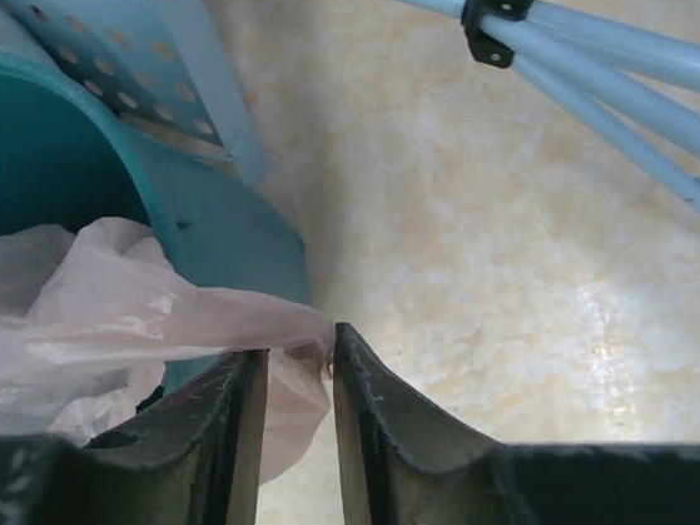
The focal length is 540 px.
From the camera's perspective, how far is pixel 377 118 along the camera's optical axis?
0.465 m

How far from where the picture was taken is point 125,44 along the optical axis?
394 millimetres

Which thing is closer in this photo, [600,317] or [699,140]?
[699,140]

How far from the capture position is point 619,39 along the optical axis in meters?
0.260

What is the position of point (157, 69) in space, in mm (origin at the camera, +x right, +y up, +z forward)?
(-150, 150, 408)

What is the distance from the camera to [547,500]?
32mm

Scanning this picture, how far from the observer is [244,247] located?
1.011ft

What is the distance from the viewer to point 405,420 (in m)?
0.083

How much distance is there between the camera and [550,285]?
0.435 meters

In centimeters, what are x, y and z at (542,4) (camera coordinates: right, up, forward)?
(9.3, 12.5, 26.6)

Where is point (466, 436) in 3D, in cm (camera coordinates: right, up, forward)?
(1.6, -2.4, 7.8)

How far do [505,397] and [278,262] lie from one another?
0.216 metres

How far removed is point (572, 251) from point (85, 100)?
0.360m

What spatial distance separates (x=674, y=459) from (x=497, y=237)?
0.421m

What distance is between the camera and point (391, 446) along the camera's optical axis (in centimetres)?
7.0

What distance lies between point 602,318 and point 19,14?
533mm

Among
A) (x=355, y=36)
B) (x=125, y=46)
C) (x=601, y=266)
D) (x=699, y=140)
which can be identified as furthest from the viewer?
(x=355, y=36)

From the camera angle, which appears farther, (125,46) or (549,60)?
(125,46)

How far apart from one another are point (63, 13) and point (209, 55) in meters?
0.154

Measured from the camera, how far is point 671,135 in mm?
215

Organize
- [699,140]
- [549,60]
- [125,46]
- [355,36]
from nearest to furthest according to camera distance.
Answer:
[699,140]
[549,60]
[125,46]
[355,36]

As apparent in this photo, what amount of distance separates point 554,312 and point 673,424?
0.377ft
